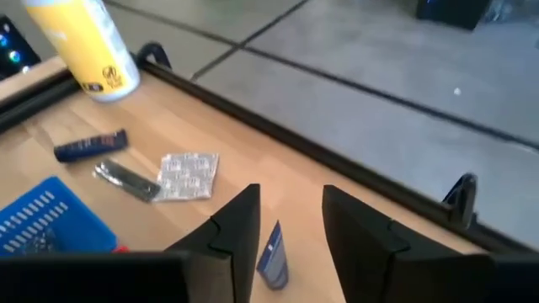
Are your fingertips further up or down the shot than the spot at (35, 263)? In the shot, the fingertips appear further up.
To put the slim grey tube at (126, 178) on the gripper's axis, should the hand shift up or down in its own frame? In the end effector's frame, pointing straight at the slim grey tube at (126, 178) requires the gripper to move down.
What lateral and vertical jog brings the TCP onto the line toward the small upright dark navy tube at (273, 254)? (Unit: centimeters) Move 0.6 cm left and 11.4 cm down to align with the small upright dark navy tube at (273, 254).
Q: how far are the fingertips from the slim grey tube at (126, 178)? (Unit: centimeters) Around 37.5 cm to the slim grey tube at (126, 178).
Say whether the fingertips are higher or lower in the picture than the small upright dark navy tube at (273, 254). In the picture, the fingertips appear higher than the small upright dark navy tube at (273, 254).
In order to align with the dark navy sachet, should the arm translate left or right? Left, I think.
